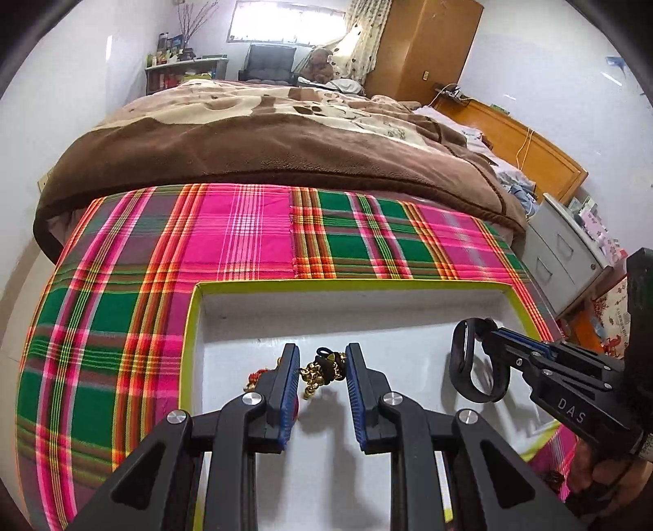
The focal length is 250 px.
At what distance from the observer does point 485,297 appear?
20.6 centimetres

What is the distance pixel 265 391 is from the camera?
85 mm

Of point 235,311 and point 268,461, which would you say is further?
point 235,311

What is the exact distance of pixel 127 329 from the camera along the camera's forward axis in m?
0.132

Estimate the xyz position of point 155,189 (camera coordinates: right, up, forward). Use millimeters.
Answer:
(-194, 111, 227)

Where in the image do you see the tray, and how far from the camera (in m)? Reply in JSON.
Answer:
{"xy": [347, 285], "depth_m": 0.161}

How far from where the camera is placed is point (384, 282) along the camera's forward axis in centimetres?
16.8

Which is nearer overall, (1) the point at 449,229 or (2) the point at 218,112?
(1) the point at 449,229

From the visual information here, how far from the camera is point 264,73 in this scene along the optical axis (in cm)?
167.7

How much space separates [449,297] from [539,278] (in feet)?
3.125

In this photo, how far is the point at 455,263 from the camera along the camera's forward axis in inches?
10.16

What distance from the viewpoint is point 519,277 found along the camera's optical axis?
0.930 ft

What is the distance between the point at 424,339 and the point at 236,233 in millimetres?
182

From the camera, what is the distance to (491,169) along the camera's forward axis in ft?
2.980

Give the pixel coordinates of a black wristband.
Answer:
(474,368)

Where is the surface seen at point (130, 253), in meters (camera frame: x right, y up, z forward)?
(-0.168, 0.028, 0.170)

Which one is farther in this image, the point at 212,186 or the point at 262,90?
the point at 262,90

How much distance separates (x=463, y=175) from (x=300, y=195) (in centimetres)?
71.6

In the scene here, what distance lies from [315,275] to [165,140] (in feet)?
1.773
